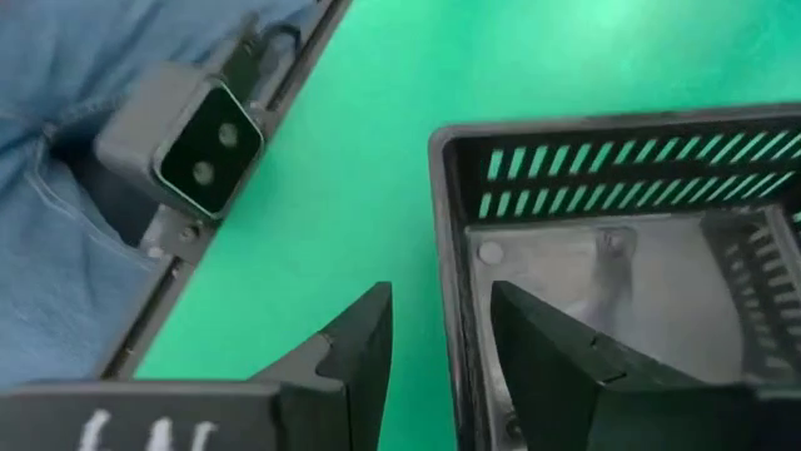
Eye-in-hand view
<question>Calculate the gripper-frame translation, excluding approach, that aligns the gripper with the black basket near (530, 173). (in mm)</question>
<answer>right by 29, up by 28</answer>
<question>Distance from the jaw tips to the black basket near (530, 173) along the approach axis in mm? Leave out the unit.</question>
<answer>29</answer>
